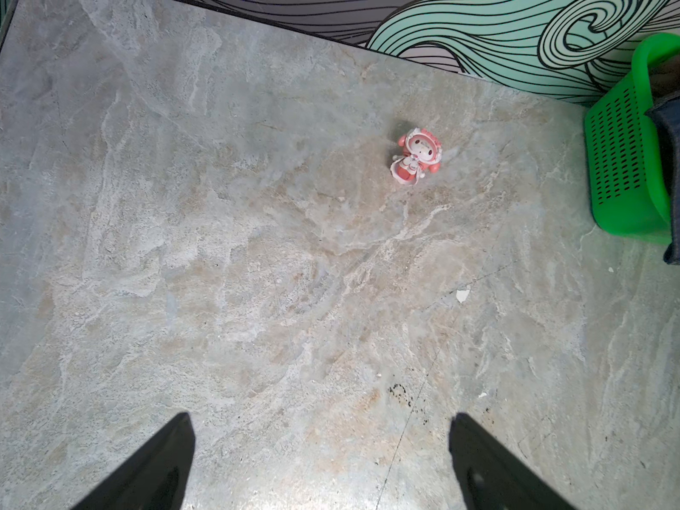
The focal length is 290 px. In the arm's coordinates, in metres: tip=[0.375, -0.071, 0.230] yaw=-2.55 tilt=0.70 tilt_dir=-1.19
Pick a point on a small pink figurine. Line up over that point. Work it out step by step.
Small pink figurine: pixel (419, 142)
Going straight down, the gripper lands at: (283, 360)
Error right in the picture ≈ 0.156 m
Error up in the picture ≈ 0.235 m
Picture right, in the arm's axes = (cos(yaw), sin(yaw)) = (cos(-2.55), sin(-2.55)) = (-0.830, -0.558)
Picture up, in the arm's axes = (-sin(yaw), cos(yaw)) = (0.558, -0.830)
Move = error right × picture right + error up × picture up = 0.156 × (-0.830, -0.558) + 0.235 × (0.558, -0.830) = (0.002, -0.282) m
Target = tip + move = (0.375, -0.071) + (0.002, -0.282) = (0.377, -0.353) m
Length of the move = √(0.002² + (-0.282)²) = 0.282 m
Lined up before moving (within 0.02 m)? 0.282 ≥ 0.02, so no
